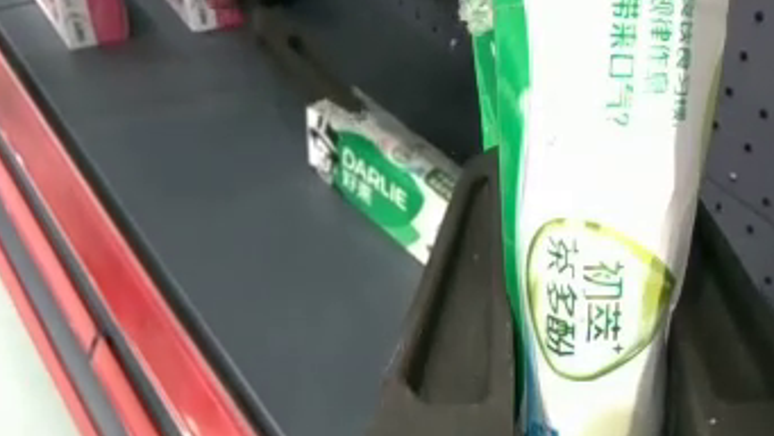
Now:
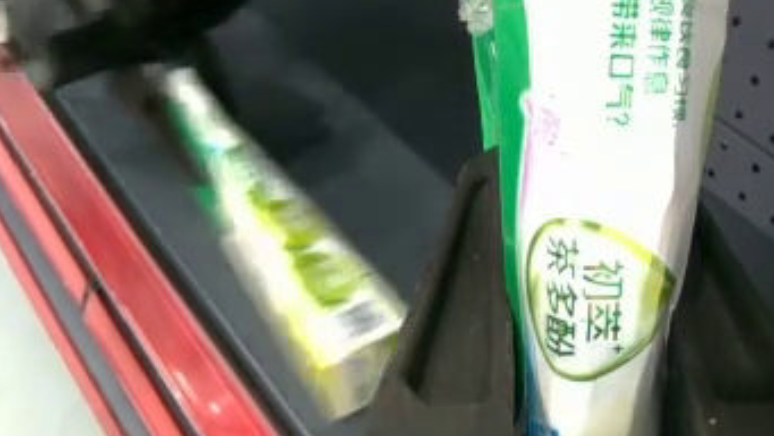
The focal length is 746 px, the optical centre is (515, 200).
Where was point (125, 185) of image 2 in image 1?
[147, 240]
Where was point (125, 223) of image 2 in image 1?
[146, 277]
